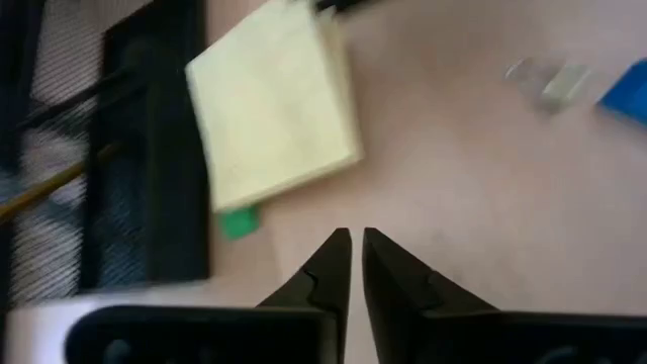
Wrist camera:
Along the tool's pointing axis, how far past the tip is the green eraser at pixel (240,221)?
0.055 m
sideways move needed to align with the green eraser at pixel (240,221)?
0.055 m left
